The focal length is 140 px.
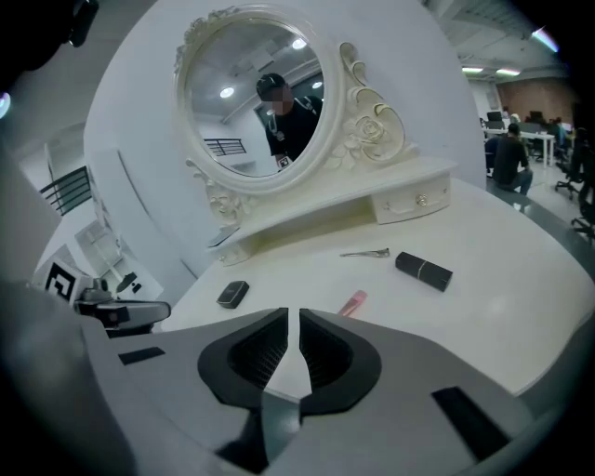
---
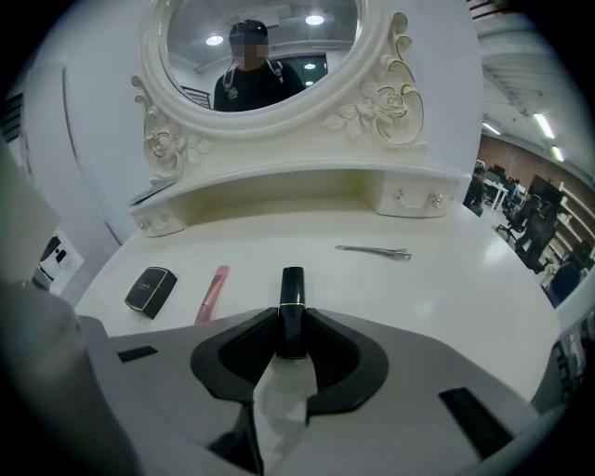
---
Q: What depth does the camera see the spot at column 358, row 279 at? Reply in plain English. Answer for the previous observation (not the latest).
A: Estimated at 19.4 cm.
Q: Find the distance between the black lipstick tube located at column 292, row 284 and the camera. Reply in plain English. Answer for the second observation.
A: 12.0 cm or so.
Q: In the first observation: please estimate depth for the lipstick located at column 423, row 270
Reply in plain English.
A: Roughly 13.0 cm.
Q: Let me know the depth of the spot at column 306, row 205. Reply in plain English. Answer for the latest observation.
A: The depth is 27.0 cm.
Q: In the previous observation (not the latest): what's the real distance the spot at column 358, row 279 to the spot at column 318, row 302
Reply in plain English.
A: Roughly 6.8 cm in a straight line.
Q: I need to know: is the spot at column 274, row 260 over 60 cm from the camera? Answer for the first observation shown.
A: no
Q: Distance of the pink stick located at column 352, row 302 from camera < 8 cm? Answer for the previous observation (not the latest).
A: no
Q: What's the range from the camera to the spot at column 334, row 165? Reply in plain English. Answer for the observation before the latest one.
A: I'd say 32.9 cm.
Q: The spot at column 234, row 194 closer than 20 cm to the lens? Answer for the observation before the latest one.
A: no
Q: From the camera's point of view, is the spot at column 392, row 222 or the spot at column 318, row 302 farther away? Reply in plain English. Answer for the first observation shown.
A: The spot at column 392, row 222 is the more distant one.
